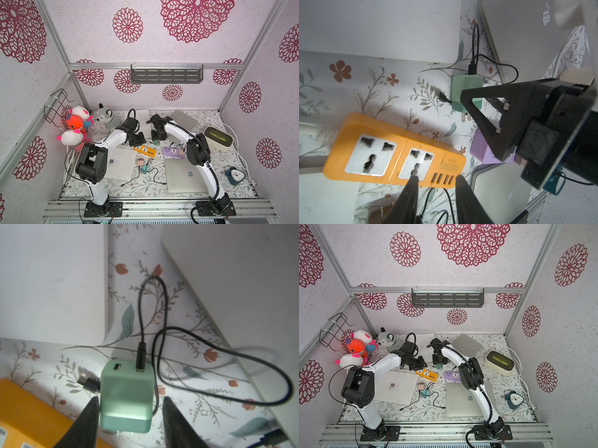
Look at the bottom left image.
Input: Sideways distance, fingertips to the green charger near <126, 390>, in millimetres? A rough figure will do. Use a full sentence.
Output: The off-center distance of the green charger near <126, 390> from the gripper centerline is 4 mm left.
